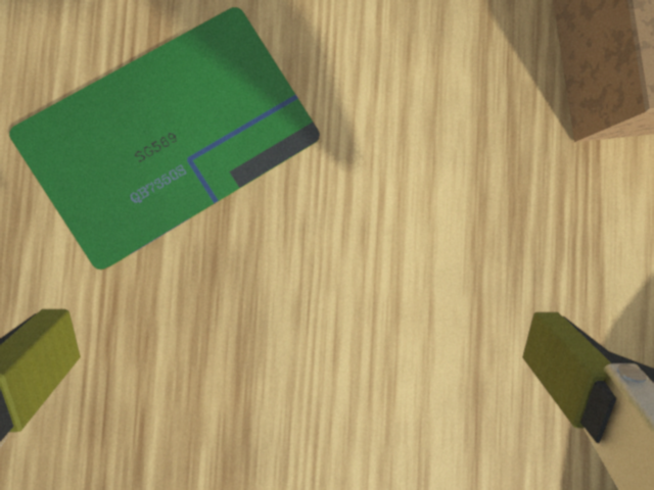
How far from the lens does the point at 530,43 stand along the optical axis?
152 mm

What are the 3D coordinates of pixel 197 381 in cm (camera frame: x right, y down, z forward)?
(-4.2, 4.4, 13.4)

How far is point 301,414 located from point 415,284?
0.058 meters

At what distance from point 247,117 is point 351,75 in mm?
39

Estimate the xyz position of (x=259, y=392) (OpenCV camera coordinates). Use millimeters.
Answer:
(-22, 49, 136)

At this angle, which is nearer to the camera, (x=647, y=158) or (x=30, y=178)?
(x=30, y=178)

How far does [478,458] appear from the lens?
14.3 centimetres

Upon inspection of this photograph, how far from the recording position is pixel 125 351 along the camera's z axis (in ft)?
0.435

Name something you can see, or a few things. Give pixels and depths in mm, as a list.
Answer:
- card (165, 137): 136 mm

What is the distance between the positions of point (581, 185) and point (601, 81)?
3.6cm

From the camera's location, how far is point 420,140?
5.74 inches

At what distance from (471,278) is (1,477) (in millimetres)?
163

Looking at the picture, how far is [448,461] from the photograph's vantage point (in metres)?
0.141

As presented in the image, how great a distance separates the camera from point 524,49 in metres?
0.152

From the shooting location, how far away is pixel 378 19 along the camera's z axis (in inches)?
5.77

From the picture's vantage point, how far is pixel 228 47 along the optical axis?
0.140 meters
